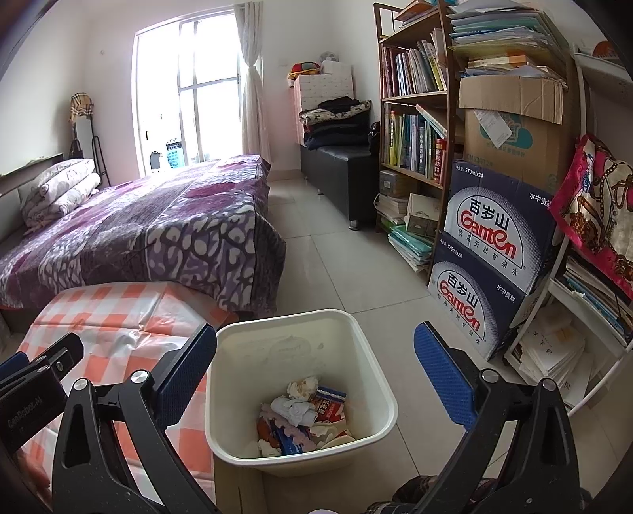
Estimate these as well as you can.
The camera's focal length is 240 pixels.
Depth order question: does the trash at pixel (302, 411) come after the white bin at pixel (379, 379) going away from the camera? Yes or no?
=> yes
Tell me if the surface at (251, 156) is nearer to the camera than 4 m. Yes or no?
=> yes
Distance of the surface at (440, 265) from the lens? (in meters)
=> Close to 0.722 m.
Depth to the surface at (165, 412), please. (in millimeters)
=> About 58 mm from the camera.
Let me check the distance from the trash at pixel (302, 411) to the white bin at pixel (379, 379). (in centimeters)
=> Somewhere around 21.5 cm.
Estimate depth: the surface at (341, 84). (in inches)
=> Its depth is about 64.4 in.
